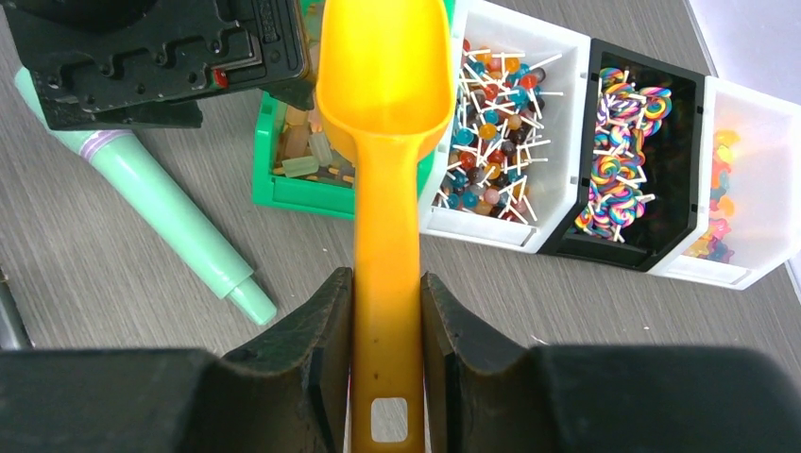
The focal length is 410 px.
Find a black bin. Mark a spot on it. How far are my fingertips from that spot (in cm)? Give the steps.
Where the fingertips would meet: at (387, 281), depth ≈ 14.9 cm
Black bin: at (663, 226), depth ≈ 36.9 cm
Ahead = object depth - fingertip depth = 36.9 - 14.9 = 22.0 cm
Right of the fingertips ≈ 24.7 cm
Down from the fingertips ≈ -2.2 cm
Straight-line distance = sqrt(ahead^2 + right^2 + down^2) = sqrt(22.0^2 + 24.7^2 + (-2.2)^2) = 33.2 cm
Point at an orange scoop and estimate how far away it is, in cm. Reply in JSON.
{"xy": [384, 79], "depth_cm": 17.2}
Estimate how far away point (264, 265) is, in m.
0.331
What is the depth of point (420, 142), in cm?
15.0
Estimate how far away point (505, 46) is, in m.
0.347
